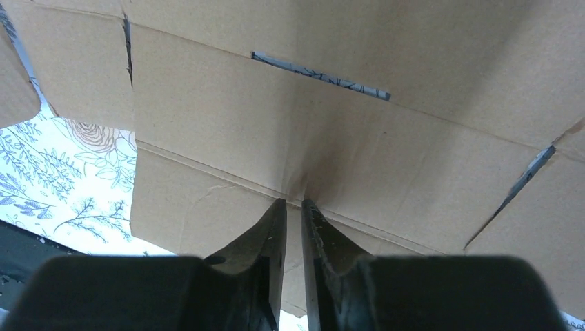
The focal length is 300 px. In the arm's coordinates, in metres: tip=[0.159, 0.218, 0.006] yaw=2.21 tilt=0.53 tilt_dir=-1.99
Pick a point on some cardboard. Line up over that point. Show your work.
Cardboard: pixel (18, 98)
Going straight down, the gripper lands at: (295, 202)
Offset right in the image: about -0.156 m
Offset up in the image: about 0.048 m
Image right, in the arm's axes = (cos(yaw), sin(yaw)) = (cos(2.21), sin(2.21)) = (-0.597, 0.803)
Image up, in the arm's axes = (-sin(yaw), cos(yaw)) = (-0.803, -0.597)
Move = offset right * image right + offset up * image up = -0.156 * (-0.597, 0.803) + 0.048 * (-0.803, -0.597) = (0.055, -0.154) m
Target = tip + move = (0.159, 0.218) + (0.055, -0.154) = (0.214, 0.064) m
Distance to move = sqrt(0.055^2 + (-0.154)^2) = 0.164 m
Lined up to begin with (within 0.02 m)? 0.164 >= 0.02, so no
